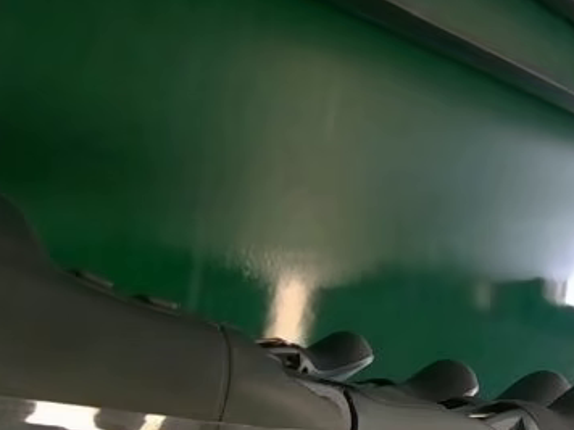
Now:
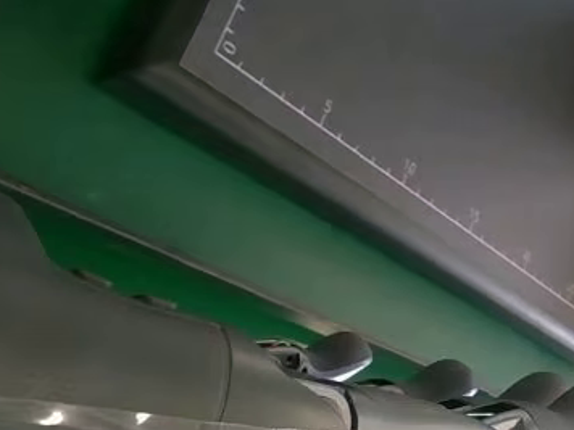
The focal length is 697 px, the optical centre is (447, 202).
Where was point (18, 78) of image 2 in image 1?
out of view
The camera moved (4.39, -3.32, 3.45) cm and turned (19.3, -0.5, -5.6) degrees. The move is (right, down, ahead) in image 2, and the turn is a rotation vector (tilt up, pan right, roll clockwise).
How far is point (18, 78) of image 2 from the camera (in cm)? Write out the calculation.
Same point in image 1: out of view, so can't triangulate
Depth by eye ≈ 22.3 cm
